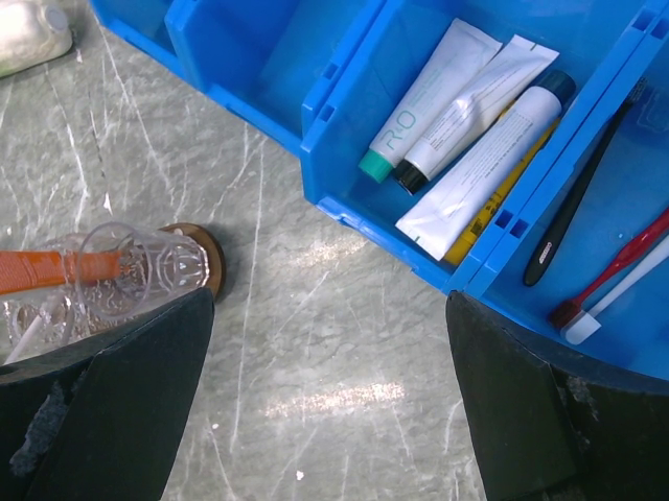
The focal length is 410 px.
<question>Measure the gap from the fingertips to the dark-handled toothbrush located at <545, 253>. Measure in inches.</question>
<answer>About 10.0 inches.</answer>
